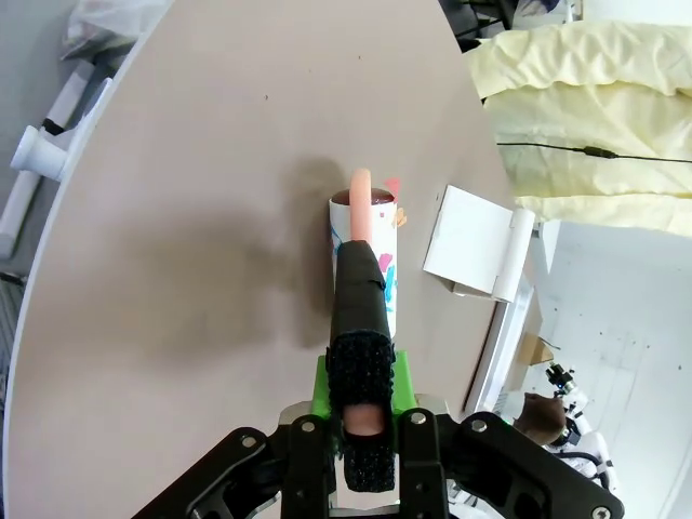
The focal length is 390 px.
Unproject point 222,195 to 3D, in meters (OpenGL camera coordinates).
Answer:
(-0.069, 0.044, -0.193)

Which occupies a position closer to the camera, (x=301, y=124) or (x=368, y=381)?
(x=368, y=381)

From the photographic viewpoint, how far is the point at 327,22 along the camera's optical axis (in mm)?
217

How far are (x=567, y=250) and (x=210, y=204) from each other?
448.3cm

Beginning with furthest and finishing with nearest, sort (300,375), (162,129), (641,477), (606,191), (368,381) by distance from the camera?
(641,477) > (606,191) > (300,375) > (162,129) > (368,381)

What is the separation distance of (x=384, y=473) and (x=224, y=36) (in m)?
0.209

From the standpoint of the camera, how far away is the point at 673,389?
278.8 centimetres

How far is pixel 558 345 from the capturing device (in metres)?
3.711

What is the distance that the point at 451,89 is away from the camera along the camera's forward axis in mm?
384

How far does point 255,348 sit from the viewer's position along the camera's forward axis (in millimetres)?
241

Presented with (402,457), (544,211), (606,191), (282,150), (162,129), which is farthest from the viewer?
(544,211)

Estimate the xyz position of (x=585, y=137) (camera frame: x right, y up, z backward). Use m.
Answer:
(0.417, 0.255, -0.585)

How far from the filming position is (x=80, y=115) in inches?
27.05

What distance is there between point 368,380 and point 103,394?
13.3 cm

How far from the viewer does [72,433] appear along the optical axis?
0.474 ft

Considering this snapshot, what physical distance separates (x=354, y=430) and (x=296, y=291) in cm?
15.0

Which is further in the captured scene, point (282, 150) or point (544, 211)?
point (544, 211)

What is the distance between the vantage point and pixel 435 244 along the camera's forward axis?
1.381 ft

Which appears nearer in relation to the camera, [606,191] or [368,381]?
[368,381]

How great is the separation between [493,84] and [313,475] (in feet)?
2.267

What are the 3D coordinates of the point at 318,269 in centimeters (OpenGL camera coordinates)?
(-2.5, 0.7, -27.4)

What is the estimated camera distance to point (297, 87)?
215 mm

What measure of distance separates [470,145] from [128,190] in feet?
1.392
